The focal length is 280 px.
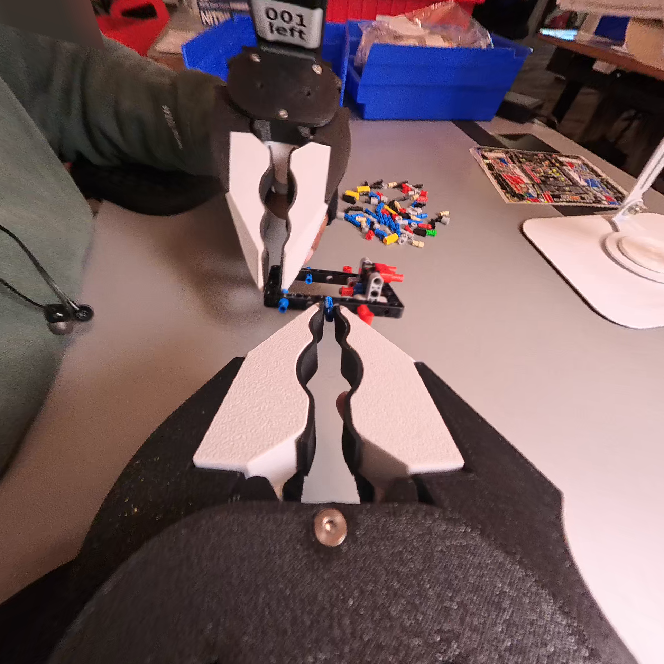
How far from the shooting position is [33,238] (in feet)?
0.64

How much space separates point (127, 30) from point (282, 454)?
103.4 cm

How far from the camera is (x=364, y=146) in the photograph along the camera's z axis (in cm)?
45.2

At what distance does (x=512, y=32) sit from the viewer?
2.71 metres

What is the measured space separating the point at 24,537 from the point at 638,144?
2.44 m

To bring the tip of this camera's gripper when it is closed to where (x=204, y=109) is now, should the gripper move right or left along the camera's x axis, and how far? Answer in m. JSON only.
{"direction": "left", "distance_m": 0.119}

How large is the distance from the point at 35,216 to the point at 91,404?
0.14 metres

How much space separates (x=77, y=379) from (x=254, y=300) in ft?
0.44

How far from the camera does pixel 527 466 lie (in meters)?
0.06

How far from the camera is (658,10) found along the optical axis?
239mm

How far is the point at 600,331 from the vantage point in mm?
248

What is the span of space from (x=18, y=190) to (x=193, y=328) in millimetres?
148

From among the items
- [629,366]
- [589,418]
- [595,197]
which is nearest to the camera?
[589,418]

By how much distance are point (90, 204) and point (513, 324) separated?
46.1 centimetres

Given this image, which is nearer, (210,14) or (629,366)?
(629,366)

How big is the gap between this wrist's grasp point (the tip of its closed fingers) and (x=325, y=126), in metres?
0.13

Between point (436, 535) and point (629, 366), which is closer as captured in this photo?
point (436, 535)

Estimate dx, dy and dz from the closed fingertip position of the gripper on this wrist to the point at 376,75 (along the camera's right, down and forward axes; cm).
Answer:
(7.4, -41.0, 30.8)

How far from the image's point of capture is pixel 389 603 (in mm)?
41

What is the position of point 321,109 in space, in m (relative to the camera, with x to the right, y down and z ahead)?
(-0.007, -0.146, 0.183)

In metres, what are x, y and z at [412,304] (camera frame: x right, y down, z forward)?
(0.074, -0.026, 0.255)

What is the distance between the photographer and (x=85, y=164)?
1.053 feet

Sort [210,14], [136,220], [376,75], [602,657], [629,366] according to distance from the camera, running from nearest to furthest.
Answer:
[602,657], [629,366], [136,220], [376,75], [210,14]

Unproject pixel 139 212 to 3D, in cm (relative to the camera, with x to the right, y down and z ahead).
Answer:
(-21.5, -13.3, 31.1)

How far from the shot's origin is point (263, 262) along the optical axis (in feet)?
0.56

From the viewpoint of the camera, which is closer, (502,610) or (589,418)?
(502,610)

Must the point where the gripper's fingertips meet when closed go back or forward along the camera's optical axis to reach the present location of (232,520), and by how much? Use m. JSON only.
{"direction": "back", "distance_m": 0.102}
